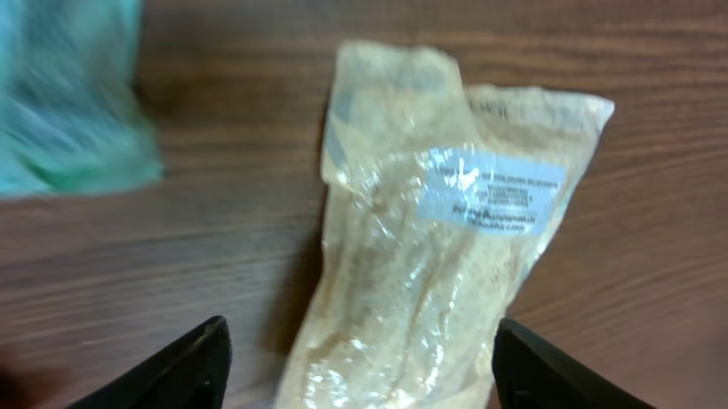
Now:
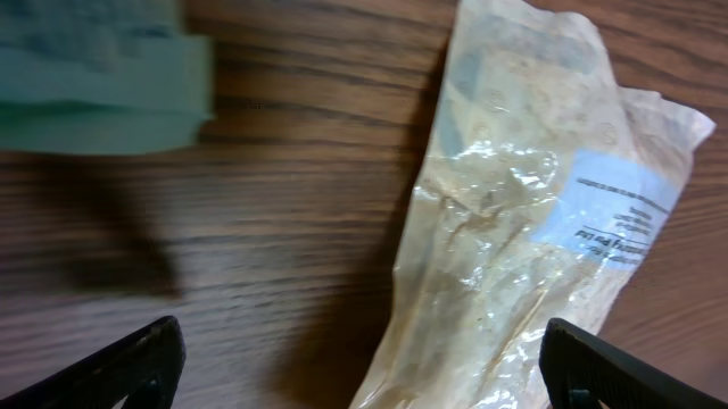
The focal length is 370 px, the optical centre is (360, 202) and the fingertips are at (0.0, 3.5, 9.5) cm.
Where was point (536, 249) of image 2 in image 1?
[428, 224]
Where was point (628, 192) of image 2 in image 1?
[482, 174]
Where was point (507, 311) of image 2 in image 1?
[420, 273]
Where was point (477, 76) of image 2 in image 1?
[350, 107]
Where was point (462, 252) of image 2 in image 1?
[375, 231]
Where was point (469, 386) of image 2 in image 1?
[400, 333]
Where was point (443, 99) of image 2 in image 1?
[328, 126]
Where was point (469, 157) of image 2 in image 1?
[352, 164]
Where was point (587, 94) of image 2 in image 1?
[438, 107]
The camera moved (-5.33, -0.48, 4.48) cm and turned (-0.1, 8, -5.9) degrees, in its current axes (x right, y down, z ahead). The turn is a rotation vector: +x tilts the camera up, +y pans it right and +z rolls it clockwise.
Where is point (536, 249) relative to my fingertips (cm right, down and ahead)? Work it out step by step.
In image 1: (428, 224)
Lens distortion: small
Without the rotation = (428, 224) rotated by (0.1, -8, 5.9) degrees = (373, 227)
Parallax in x = 373 - 536 = -163 px
Pixels from centre = 373 - 360 = 13 px
Depth = (focal length × move right - pixels from centre × move ahead) / parallax = (370 × (-5.33) - 13 × 4.48) / (-163) = (-1972.1 - 58.24) / (-163) = -2030.34 / (-163) = 12.5 cm
Right of the camera = (x - centre x) × depth / focal length = (536 - 360) × 12.5 / 370 = 5.9 cm
Down from the camera = (y - centre y) × depth / focal length = (249 - 202) × 12.5 / 370 = 1.6 cm
From the fingertips = (right, down, depth) - fingertips = (5.9, 1.6, 12.5) - (0.0, 3.5, 9.5) = (5.9, -1.9, 3.0) cm
Between the fingers? no
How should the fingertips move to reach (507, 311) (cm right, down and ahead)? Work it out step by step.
In image 1: (420, 273)
Lens distortion: small
Without the rotation = (420, 273) rotated by (0.1, -8, 5.9) degrees = (360, 275)
Parallax in x = 360 - 507 = -147 px
Pixels from centre = 360 - 360 = 0 px
Depth = (focal length × move right - pixels from centre × move ahead) / parallax = (370 × (-5.33) - 0 × 4.48) / (-147) = (-1972.1 - 0) / (-147) = -1972.1 / (-147) = 13.4 cm
Right of the camera = (x - centre x) × depth / focal length = (507 - 360) × 13.4 / 370 = 5.3 cm
Down from the camera = (y - centre y) × depth / focal length = (311 - 202) × 13.4 / 370 = 3.9 cm
From the fingertips = (right, down, depth) - fingertips = (5.3, 3.9, 13.4) - (0.0, 3.5, 9.5) = (5.3, 0.4, 3.9) cm
Between the fingers? no
